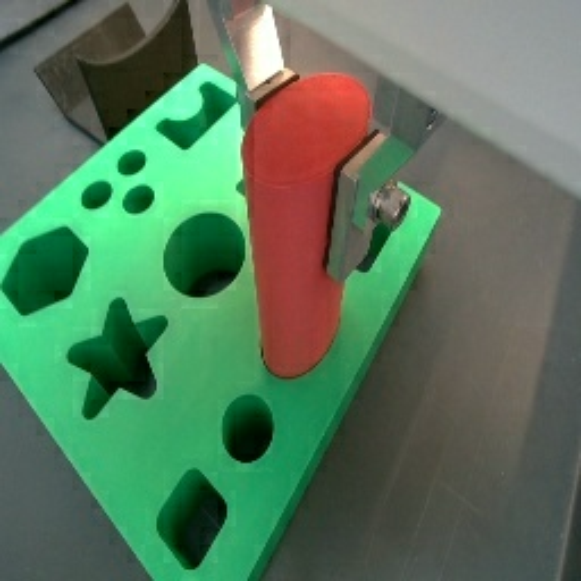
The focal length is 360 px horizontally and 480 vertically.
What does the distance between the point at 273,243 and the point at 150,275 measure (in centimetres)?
12.1

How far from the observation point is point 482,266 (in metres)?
0.279

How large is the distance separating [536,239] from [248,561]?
0.289m

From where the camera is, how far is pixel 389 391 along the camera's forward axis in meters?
0.237

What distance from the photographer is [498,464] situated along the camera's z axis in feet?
0.709

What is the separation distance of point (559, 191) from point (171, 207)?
0.329 metres

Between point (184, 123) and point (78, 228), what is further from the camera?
point (184, 123)

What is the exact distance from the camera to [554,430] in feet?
0.735

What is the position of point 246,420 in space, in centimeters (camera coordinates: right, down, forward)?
(-2.1, 5.4, 20.2)

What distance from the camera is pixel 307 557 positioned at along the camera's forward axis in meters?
0.197

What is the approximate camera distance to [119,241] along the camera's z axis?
0.232m

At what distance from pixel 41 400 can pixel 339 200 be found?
0.175 m

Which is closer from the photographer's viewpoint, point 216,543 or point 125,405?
point 216,543

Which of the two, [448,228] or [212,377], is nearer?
[212,377]

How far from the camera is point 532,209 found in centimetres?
30.3

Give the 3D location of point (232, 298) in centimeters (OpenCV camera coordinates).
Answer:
(-3.0, 0.2, 21.2)

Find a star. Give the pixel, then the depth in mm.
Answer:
(114, 355), 217 mm

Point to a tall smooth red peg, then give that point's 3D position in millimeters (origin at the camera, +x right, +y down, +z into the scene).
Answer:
(296, 250), at (4, -11, 128)

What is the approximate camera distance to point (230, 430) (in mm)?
193

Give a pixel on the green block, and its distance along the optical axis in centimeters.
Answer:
(178, 341), 20.0 centimeters

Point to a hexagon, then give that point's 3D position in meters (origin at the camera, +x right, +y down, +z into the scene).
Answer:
(41,264), at (-0.169, -0.015, 0.247)
